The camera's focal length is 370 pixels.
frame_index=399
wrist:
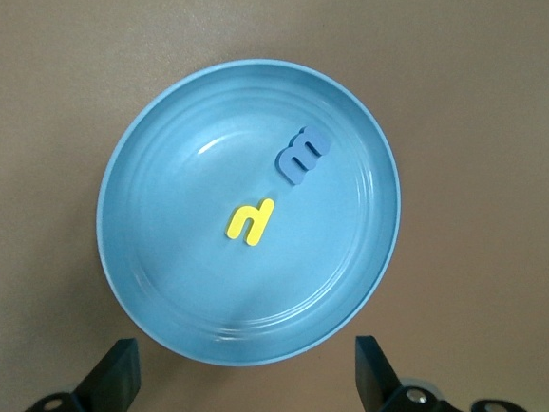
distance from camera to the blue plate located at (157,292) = 23.3 cm.
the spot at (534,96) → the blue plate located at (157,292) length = 33.7 cm.
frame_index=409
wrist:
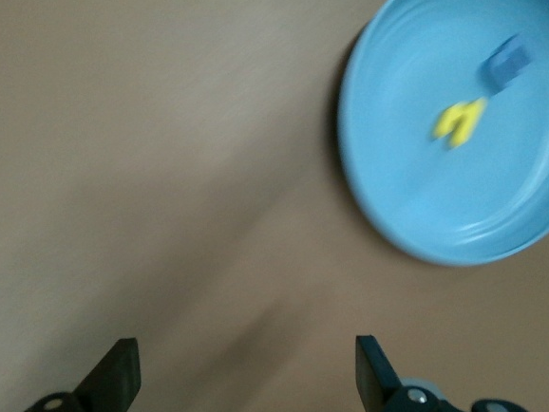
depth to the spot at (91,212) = 22.4 cm.
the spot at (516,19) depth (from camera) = 25.4 cm.
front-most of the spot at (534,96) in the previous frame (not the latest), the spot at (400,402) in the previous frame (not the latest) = The spot at (400,402) in the previous frame (not the latest).
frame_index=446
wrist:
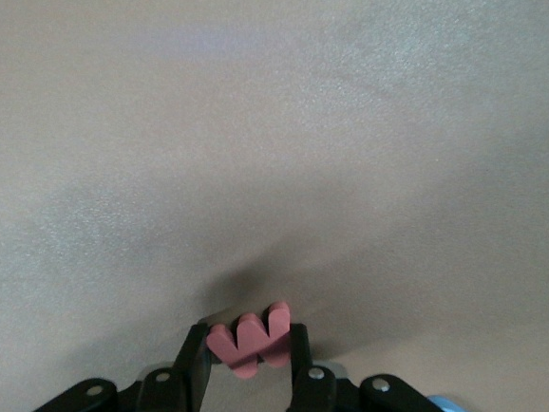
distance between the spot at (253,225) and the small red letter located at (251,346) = 4.9 cm.
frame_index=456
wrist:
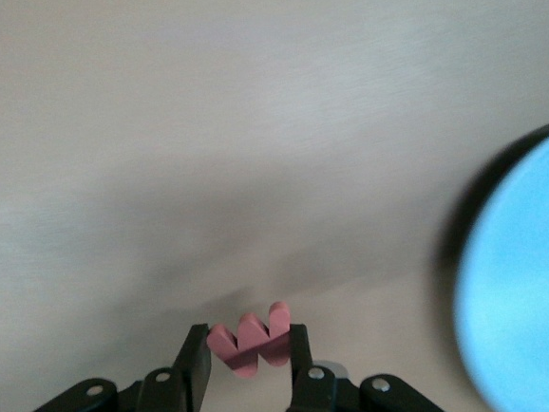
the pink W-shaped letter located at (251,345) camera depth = 14.8 cm.
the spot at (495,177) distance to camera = 20.4 cm.
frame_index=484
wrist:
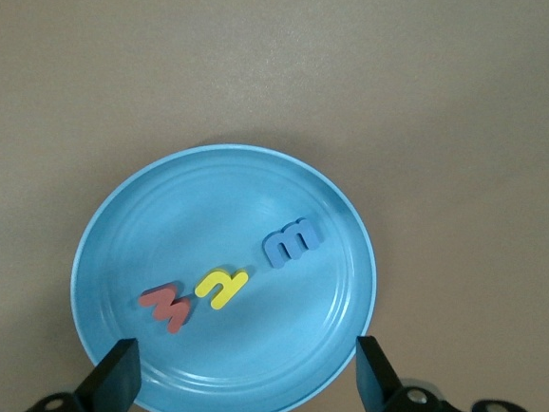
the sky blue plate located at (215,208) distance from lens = 24.6 cm.
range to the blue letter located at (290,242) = 25.0 cm.
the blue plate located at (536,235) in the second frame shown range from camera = 25.8 cm.
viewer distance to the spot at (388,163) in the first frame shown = 24.9 cm.
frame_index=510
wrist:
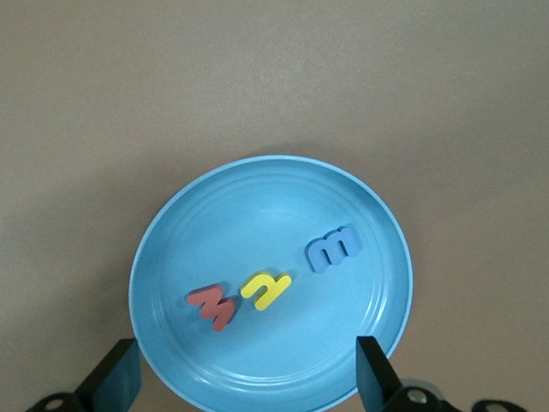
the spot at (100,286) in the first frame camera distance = 23.1 cm.
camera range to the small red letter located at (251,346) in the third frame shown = 14.9 cm.
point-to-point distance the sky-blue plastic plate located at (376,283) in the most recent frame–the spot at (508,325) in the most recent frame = 13.1 cm.
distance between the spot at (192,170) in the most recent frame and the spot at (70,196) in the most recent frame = 8.4 cm.
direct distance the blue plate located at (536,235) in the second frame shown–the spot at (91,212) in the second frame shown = 30.0 cm.
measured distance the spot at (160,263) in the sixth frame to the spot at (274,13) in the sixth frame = 18.5 cm.
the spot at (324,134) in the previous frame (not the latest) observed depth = 24.9 cm.
